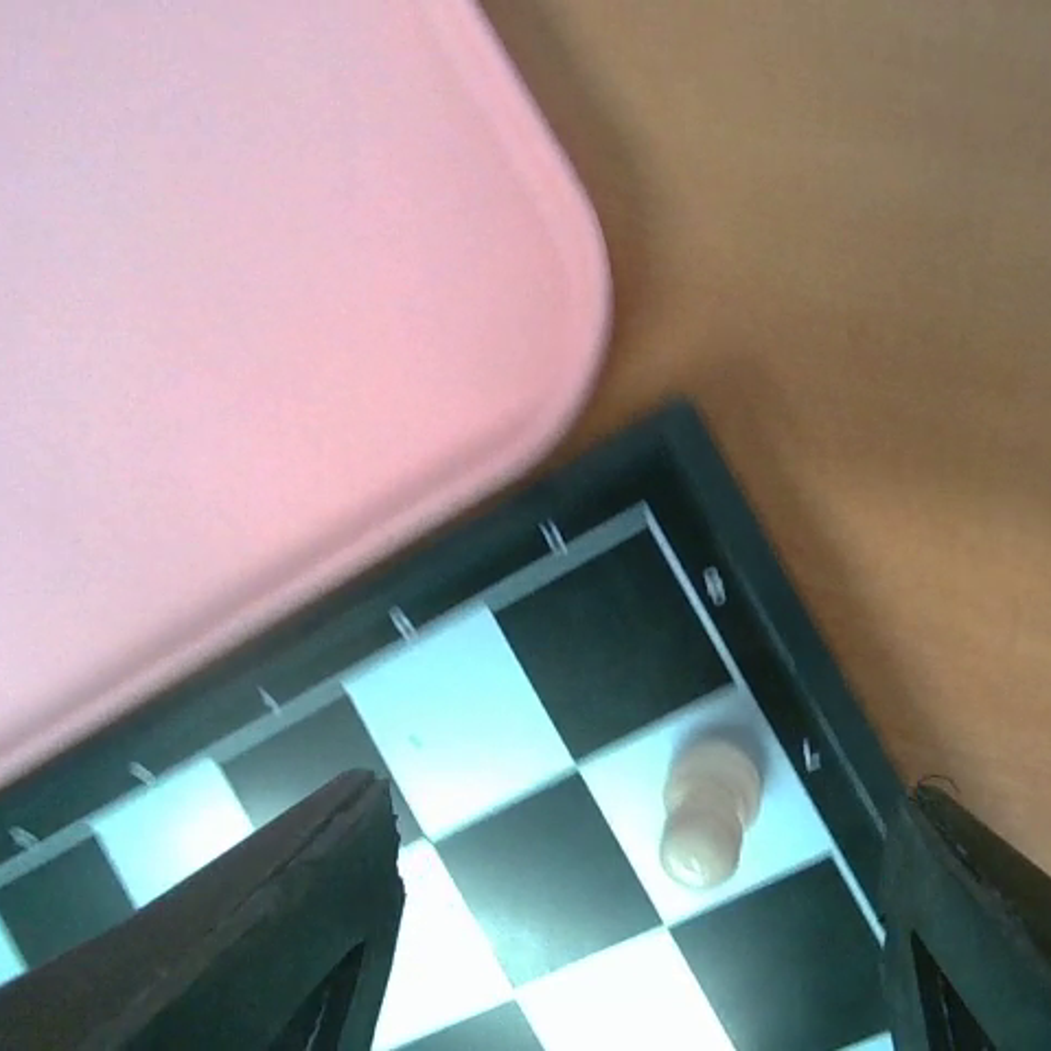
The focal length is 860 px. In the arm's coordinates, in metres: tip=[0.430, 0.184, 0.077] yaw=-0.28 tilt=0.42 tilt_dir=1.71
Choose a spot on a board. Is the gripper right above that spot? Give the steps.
Board: at (528, 666)
Where the gripper would land: (701, 709)
Error right in the image ≈ -0.031 m
Error up in the image ≈ 0.006 m
Image right, in the arm's axes = (cos(yaw), sin(yaw)) = (cos(-0.28), sin(-0.28)) = (0.961, -0.276)
Image up, in the arm's axes = (-sin(yaw), cos(yaw)) = (0.276, 0.961)
Move = error right · image right + error up · image up = -0.031 · (0.961, -0.276) + 0.006 · (0.276, 0.961) = (-0.028, 0.014) m
Target = tip + move = (0.430, 0.184) + (-0.028, 0.014) = (0.402, 0.198) m
Distance to move = √((-0.028)² + 0.014²) = 0.031 m
Lined up (within 0.02 m)? 0.031 ≥ 0.02, so no
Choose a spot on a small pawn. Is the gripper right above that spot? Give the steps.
Small pawn: at (712, 793)
Where the gripper would land: (701, 709)
Error right in the image ≈ 0.003 m
Error up in the image ≈ -0.008 m
Image right, in the arm's axes = (cos(yaw), sin(yaw)) = (cos(-0.28), sin(-0.28)) = (0.961, -0.276)
Image up, in the arm's axes = (-sin(yaw), cos(yaw)) = (0.276, 0.961)
Move = error right · image right + error up · image up = 0.003 · (0.961, -0.276) + (-0.008) · (0.276, 0.961) = (0.001, -0.009) m
Target = tip + move = (0.430, 0.184) + (0.001, -0.009) = (0.431, 0.175) m
Distance to move = √(0.001² + (-0.009)²) = 0.009 m
Lined up (within 0.02 m)? 0.009 < 0.02, so yes
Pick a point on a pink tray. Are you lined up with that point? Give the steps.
Pink tray: at (274, 268)
Where the gripper would land: (701, 709)
Error right in the image ≈ -0.086 m
Error up in the image ≈ 0.078 m
Image right, in the arm's axes = (cos(yaw), sin(yaw)) = (cos(-0.28), sin(-0.28)) = (0.961, -0.276)
Image up, in the arm's axes = (-sin(yaw), cos(yaw)) = (0.276, 0.961)
Move = error right · image right + error up · image up = -0.086 · (0.961, -0.276) + 0.078 · (0.276, 0.961) = (-0.061, 0.099) m
Target = tip + move = (0.430, 0.184) + (-0.061, 0.099) = (0.369, 0.283) m
Distance to move = √((-0.061)² + 0.099²) = 0.116 m
Lined up (within 0.02 m)? 0.116 ≥ 0.02, so no
